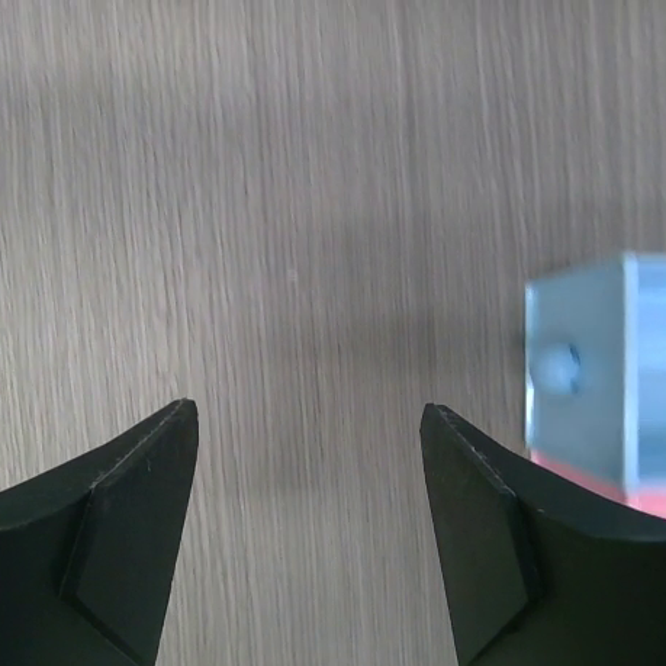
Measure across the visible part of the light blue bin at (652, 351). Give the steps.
Actual size ~ 7.4 cm
Edges: (652, 256), (652, 486)
Apparent size = 486 - 256 = 230 px
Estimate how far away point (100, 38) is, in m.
0.236
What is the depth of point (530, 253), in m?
0.249
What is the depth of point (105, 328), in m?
0.244
